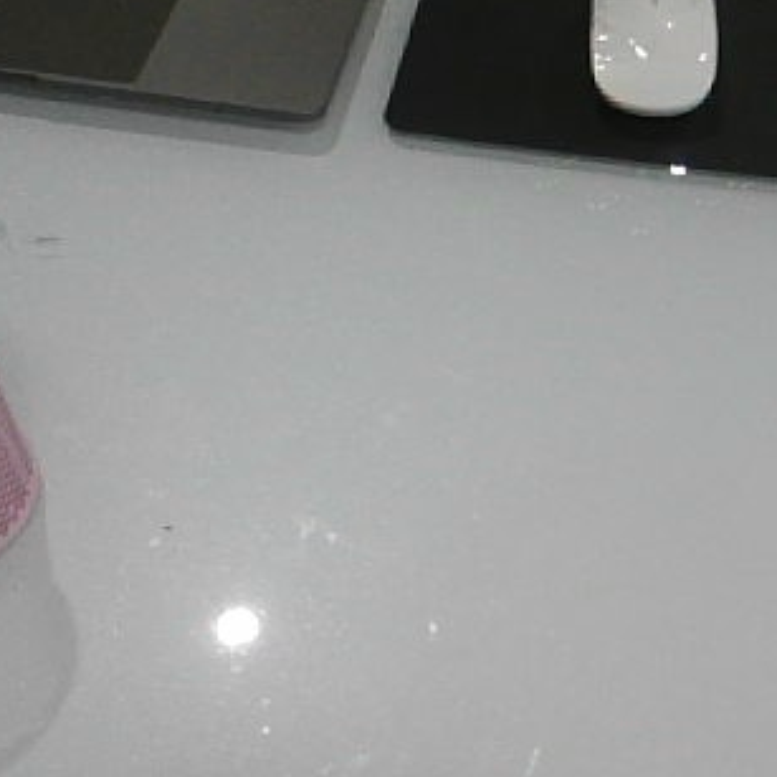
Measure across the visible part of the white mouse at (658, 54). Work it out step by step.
Physical size ≈ 5.5 cm
Endpoints: (593, 54), (714, 54)
Size in the image = 714 − 593 = 121 px
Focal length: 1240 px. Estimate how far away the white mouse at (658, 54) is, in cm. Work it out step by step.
Distance from the camera = focal length × physical size / size in the image = 1240 × 5.5 / 121 = 56.4 cm
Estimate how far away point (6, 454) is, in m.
0.410
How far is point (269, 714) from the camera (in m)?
0.393
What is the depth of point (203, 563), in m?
0.424
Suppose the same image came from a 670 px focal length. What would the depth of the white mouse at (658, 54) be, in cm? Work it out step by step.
Distance from the camera = focal length × physical size / size in the image = 670 × 5.5 / 121 = 30.5 cm
